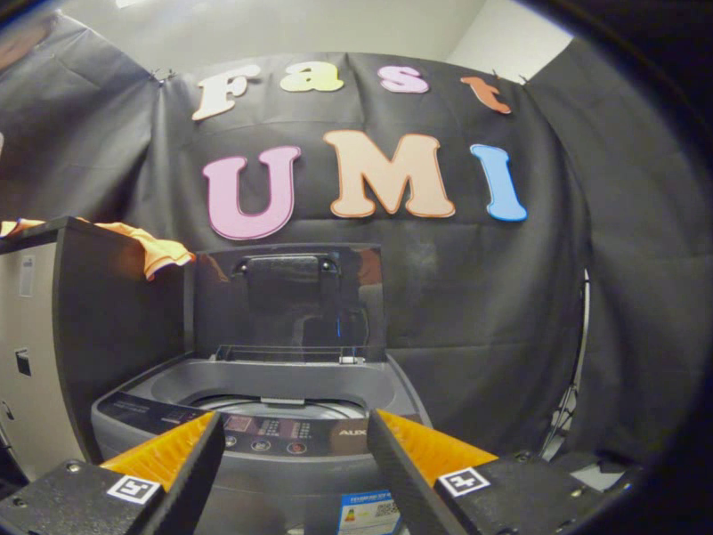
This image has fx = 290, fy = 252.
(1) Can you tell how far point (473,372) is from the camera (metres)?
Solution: ~0.690 m
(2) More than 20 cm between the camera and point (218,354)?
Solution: Yep
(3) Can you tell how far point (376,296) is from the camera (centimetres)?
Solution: ~48.7 cm
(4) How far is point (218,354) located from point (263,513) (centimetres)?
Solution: ~34.2 cm
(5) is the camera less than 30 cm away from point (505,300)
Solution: Nope
